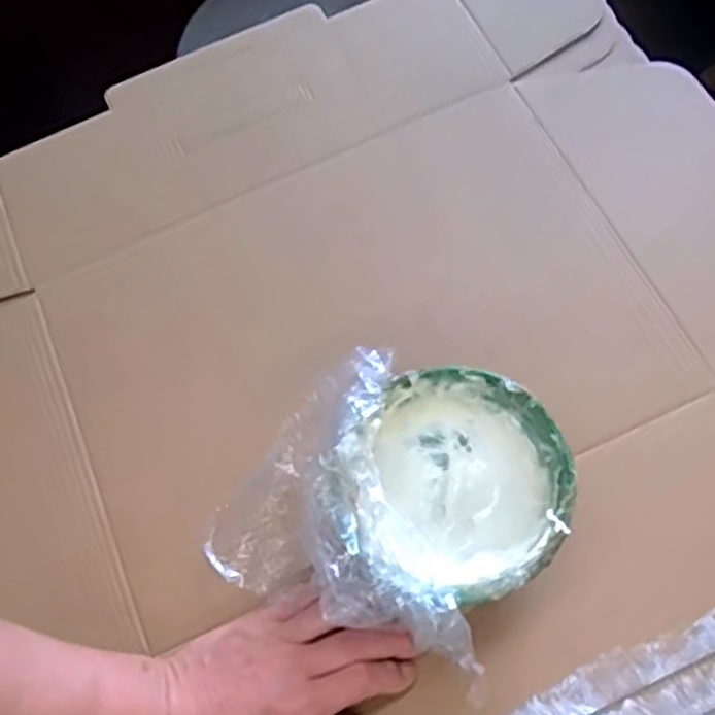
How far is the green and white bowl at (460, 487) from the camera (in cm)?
45.4
